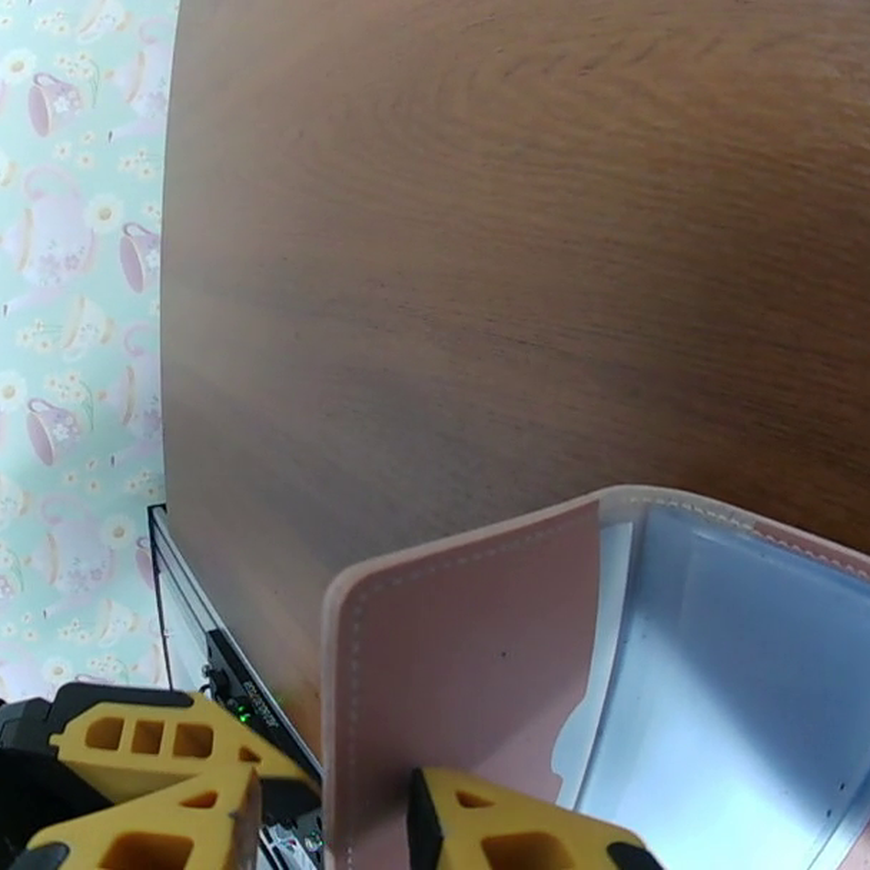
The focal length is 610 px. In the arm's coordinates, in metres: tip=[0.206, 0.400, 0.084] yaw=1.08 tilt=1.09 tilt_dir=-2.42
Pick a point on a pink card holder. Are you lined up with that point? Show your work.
Pink card holder: pixel (666, 663)
Where the gripper would land if lowered vertically: (526, 710)
Gap right in the image ≈ 0.011 m
Gap up in the image ≈ 0.003 m
Image right, in the arm's axes = (cos(yaw), sin(yaw)) = (cos(1.08), sin(1.08)) = (0.471, 0.882)
Image up, in the arm's axes = (-sin(yaw), cos(yaw)) = (-0.882, 0.471)
Move = gap right · image right + gap up · image up = 0.011 · (0.471, 0.882) + 0.003 · (-0.882, 0.471) = (0.003, 0.011) m
Target = tip + move = (0.206, 0.400) + (0.003, 0.011) = (0.209, 0.411) m
Length of the move = √(0.003² + 0.011²) = 0.011 m
Lined up (within 0.02 m)? 0.011 < 0.02, so yes
